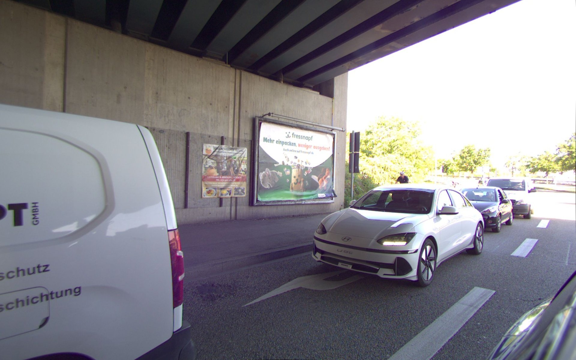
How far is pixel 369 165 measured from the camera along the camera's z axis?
159 feet

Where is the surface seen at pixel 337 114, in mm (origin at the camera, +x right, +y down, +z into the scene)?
(2179, -2437, 12102)

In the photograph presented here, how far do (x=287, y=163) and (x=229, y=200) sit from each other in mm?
2455

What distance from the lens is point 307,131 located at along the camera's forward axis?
35.7 ft

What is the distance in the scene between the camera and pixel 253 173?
9.46 m

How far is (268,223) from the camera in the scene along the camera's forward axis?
860 cm

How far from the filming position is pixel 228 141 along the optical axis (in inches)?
350

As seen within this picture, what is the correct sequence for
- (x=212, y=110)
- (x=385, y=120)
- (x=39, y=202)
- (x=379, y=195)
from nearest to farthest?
(x=39, y=202) → (x=379, y=195) → (x=212, y=110) → (x=385, y=120)

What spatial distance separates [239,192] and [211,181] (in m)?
1.02

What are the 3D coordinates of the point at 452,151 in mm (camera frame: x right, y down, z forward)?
(35576, -5171, 62826)

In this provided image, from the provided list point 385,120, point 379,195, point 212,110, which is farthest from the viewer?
point 385,120

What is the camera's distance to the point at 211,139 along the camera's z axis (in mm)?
8555

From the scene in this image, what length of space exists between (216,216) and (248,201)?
3.80 feet

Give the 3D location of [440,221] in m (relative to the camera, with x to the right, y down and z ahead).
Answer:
(2.52, 0.69, 4.79)

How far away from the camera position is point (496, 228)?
9381 mm

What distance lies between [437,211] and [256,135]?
5908mm

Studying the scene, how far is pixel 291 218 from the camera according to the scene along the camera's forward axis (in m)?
9.70

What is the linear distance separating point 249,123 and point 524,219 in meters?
12.0

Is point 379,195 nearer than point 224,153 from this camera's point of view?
Yes

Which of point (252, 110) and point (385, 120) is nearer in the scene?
point (252, 110)

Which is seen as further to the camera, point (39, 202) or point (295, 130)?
point (295, 130)

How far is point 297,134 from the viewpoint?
1055cm

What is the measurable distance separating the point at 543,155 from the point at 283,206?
69162mm
